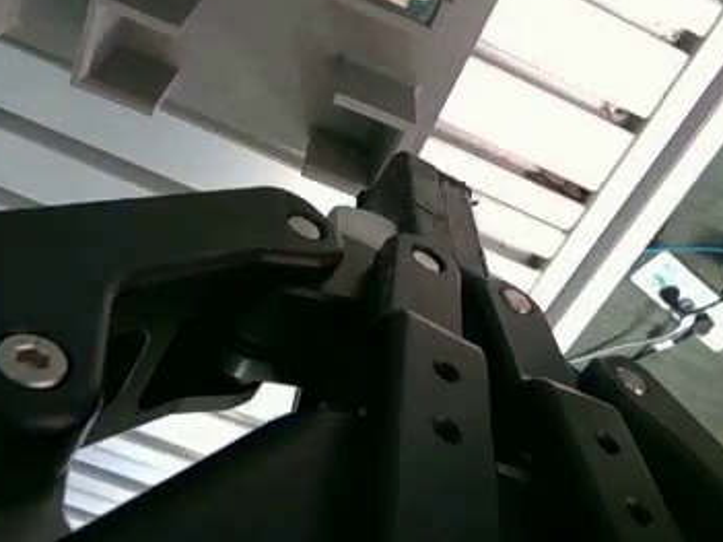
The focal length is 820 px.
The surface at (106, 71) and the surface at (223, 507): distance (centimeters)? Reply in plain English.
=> The vector from the surface at (106, 71) to the surface at (223, 507) has a length of 27.1 cm.
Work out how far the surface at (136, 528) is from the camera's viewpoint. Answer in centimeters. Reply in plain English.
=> The surface at (136, 528) is at a depth of 6.6 cm.
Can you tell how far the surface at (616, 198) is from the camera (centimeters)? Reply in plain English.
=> The camera is separated from the surface at (616, 198) by 36.8 cm.
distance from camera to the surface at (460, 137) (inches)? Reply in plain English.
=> Relative to the camera, the surface at (460, 137) sits at a depth of 14.0 in.
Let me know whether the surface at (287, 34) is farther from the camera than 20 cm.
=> yes
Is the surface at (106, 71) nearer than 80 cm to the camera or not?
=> yes
